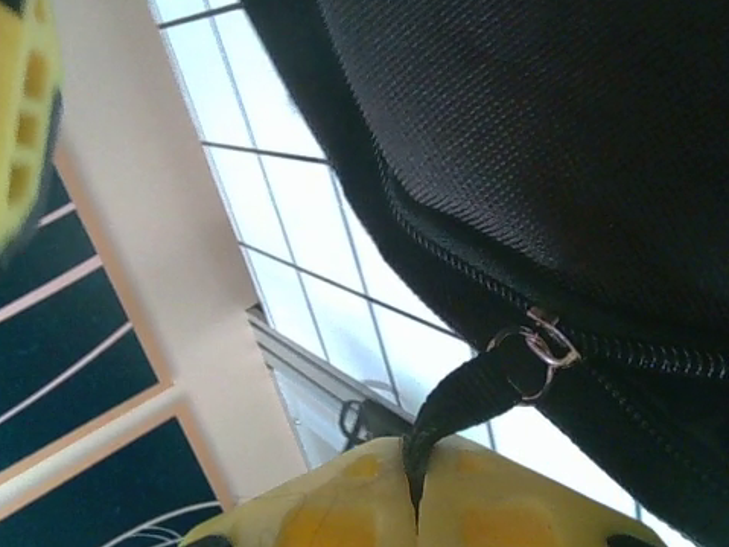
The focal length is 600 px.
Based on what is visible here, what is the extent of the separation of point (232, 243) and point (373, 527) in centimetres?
58.1

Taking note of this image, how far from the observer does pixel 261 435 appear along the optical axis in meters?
0.724

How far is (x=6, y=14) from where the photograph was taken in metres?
0.118

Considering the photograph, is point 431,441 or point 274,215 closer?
point 431,441

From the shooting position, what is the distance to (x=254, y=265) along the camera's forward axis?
1.895 feet

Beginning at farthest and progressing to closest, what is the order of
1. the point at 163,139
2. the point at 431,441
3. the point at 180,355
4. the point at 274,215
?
the point at 180,355 > the point at 163,139 > the point at 274,215 > the point at 431,441

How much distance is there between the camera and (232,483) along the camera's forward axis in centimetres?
71.5

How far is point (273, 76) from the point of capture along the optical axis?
1.252 ft

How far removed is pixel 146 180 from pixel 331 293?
222 mm

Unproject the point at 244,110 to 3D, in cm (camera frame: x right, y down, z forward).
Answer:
(-8.7, -11.9, 44.0)

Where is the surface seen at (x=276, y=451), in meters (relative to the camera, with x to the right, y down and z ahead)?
(-0.106, 0.214, 0.742)

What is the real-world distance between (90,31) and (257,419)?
440 millimetres

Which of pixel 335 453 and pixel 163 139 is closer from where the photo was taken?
pixel 163 139

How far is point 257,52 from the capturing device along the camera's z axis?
38.3 centimetres

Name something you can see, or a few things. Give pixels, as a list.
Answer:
- metal slider ring [537,340]
- black zipper pull strap [451,415]

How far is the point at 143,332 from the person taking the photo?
603 mm

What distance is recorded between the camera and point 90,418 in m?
0.596
